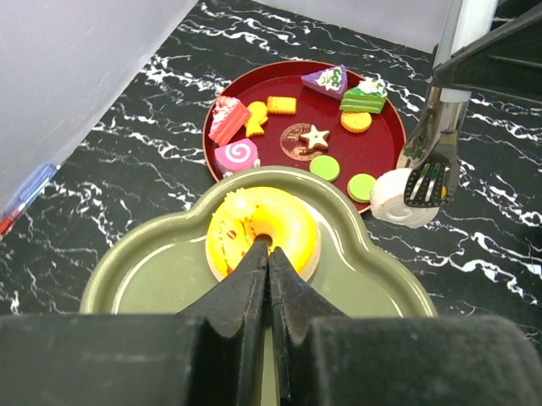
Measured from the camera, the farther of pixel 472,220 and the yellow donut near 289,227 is pixel 472,220.
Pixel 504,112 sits 0.604 meters from the camera.
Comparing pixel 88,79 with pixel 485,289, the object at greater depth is pixel 88,79.
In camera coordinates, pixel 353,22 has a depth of 0.706 meters.
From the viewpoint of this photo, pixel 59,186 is 0.536 meters away.
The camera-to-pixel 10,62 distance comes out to 0.453 meters.
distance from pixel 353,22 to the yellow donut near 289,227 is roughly 0.635 meters
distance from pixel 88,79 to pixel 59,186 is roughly 0.172 meters
